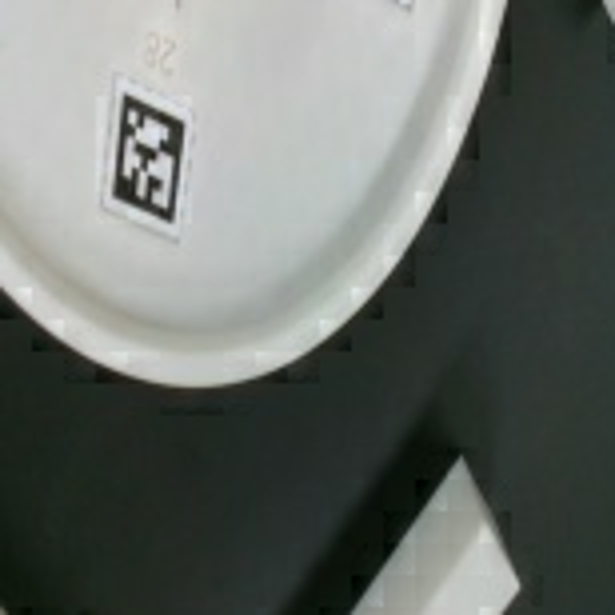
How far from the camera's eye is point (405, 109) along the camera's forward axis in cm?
21.3

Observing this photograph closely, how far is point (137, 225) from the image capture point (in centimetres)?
21.5

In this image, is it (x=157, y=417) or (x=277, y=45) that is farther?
(x=157, y=417)

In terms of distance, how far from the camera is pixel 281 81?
0.209 m

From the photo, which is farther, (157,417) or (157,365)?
(157,417)

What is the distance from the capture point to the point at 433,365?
235 mm

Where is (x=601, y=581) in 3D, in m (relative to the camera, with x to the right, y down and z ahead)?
(0.121, 0.064, 0.257)

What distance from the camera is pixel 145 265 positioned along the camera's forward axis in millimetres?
217

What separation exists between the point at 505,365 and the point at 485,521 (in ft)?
0.121

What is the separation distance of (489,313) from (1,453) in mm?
179

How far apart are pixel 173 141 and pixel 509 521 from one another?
6.00 inches

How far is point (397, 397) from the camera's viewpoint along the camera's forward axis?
0.776 feet

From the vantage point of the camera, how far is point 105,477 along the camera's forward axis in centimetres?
23.4

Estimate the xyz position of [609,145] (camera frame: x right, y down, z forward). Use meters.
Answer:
(0.108, -0.032, 0.224)

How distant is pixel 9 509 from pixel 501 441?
185 mm

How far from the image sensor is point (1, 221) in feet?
0.687

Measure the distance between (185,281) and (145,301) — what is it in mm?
14

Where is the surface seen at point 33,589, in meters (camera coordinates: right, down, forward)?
(-0.103, 0.060, 0.240)

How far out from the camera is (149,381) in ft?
0.685

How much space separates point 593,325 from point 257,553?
0.137 metres
